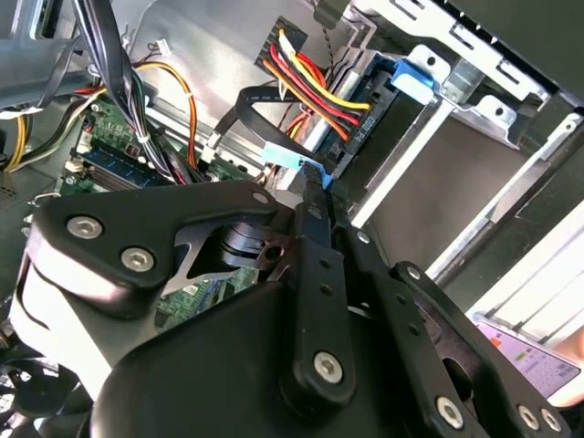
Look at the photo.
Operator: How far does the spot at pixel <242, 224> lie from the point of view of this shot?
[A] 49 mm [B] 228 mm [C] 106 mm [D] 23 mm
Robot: [C]
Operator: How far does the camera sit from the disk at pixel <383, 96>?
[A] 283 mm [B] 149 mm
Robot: [B]
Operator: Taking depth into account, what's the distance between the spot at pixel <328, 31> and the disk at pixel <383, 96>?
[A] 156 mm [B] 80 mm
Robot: [A]
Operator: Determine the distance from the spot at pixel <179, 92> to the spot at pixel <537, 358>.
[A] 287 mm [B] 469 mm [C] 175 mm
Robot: [B]
